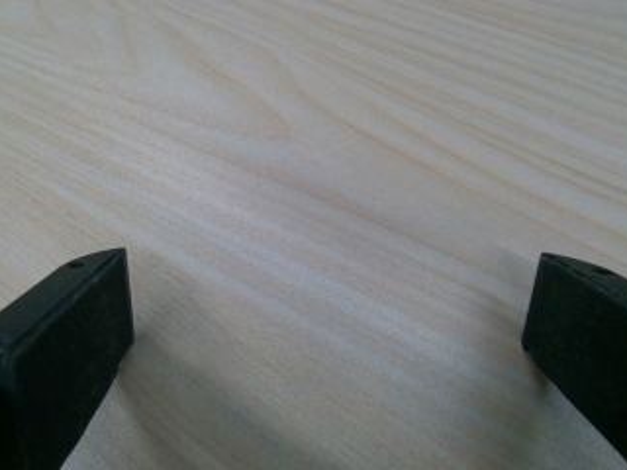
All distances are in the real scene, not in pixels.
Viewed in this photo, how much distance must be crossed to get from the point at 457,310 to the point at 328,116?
6.8 cm

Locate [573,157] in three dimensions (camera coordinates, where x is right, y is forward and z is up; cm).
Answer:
(7.6, 13.0, 2.3)

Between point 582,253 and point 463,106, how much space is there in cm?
5.5

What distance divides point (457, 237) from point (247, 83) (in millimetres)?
80

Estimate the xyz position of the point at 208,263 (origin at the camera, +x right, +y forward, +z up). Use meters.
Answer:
(-0.027, 0.108, -0.007)

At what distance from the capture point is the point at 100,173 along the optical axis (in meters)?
0.118

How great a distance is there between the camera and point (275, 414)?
0.093 metres

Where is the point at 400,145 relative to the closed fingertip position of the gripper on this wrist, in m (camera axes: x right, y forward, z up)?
(0.024, 0.016, 0.033)

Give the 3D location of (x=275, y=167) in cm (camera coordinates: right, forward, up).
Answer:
(-1.1, 12.3, 2.0)

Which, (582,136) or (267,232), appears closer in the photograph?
(267,232)

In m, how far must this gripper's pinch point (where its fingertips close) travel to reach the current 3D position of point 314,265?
0.004

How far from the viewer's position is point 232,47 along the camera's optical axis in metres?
0.144

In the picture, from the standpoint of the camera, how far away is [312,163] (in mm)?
124

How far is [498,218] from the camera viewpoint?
4.67 inches

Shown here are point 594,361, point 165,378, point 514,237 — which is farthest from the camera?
point 514,237

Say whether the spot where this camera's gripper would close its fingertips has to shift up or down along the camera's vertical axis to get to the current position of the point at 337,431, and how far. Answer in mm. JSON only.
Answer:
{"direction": "down", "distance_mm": 36}

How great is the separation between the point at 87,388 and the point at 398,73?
0.126 meters

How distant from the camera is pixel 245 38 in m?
0.146

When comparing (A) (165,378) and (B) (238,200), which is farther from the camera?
(B) (238,200)

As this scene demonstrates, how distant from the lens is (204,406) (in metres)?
0.092

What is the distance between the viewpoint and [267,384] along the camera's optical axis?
0.095 meters

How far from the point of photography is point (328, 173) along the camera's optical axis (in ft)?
0.402

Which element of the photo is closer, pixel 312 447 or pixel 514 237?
pixel 312 447

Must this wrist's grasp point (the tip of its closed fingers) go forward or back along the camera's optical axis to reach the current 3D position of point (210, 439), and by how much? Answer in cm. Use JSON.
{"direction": "back", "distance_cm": 2.3}

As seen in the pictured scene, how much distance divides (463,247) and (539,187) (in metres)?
0.032

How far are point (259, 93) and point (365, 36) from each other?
0.147 feet

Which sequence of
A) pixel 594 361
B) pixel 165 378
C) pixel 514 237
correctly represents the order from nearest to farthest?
pixel 594 361, pixel 165 378, pixel 514 237
